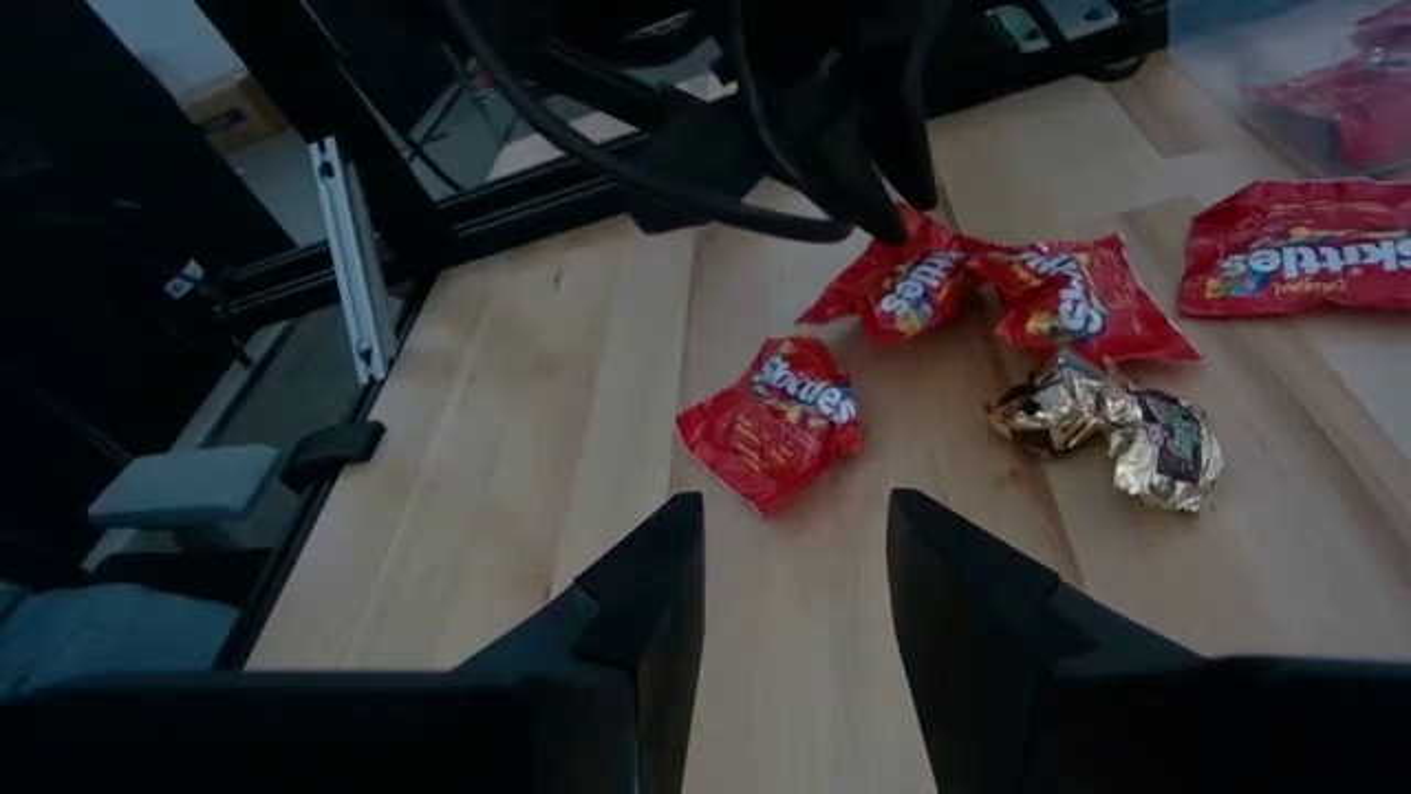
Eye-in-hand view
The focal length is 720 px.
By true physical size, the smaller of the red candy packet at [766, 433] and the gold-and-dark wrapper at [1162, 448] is the gold-and-dark wrapper.
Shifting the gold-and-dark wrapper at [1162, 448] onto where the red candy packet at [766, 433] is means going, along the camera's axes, 4 inches to the left, 0 inches up and 3 inches forward.
